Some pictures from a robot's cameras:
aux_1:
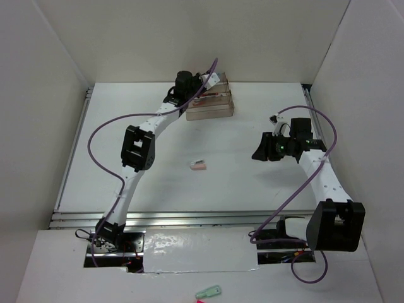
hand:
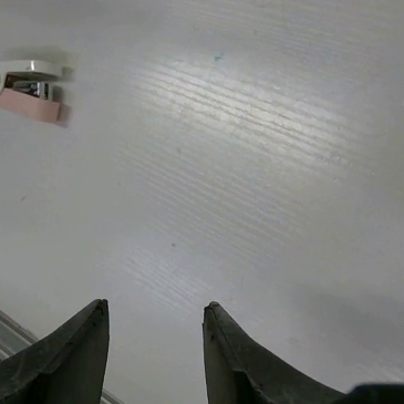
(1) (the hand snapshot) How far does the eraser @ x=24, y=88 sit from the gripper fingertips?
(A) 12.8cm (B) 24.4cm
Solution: B
